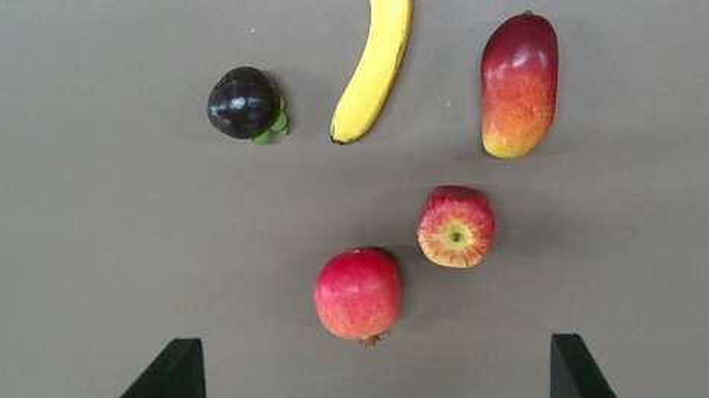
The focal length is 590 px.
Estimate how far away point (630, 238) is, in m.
0.535
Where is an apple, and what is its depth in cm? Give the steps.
Position in the image: (458, 226)
Edges: (456, 186), (456, 268)
Apparent size = 268 - 186 = 82 px
Real size ≈ 6.8 cm
Depth = focal length * real size / apparent size = 590 * 6.8 / 82 = 48.9 cm
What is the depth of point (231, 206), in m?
0.562
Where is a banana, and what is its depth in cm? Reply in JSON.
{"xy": [376, 32], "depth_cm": 48.5}
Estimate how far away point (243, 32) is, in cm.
53.0
